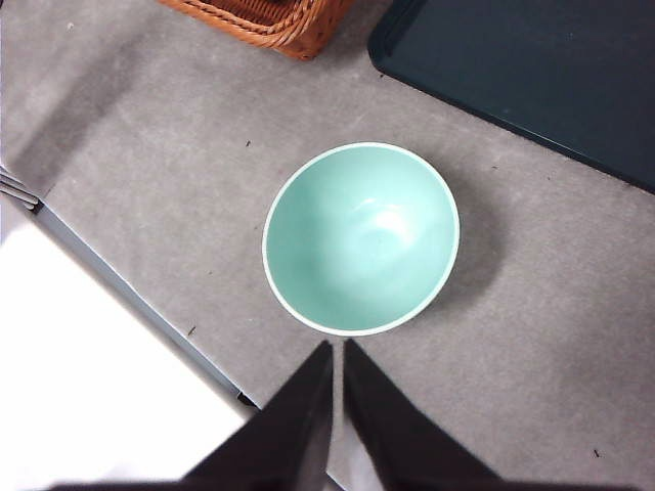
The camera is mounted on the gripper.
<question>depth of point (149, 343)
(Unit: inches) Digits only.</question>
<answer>14.2</answer>
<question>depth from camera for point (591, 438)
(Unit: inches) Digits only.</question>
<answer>10.0</answer>
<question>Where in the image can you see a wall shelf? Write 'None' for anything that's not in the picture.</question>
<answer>None</answer>
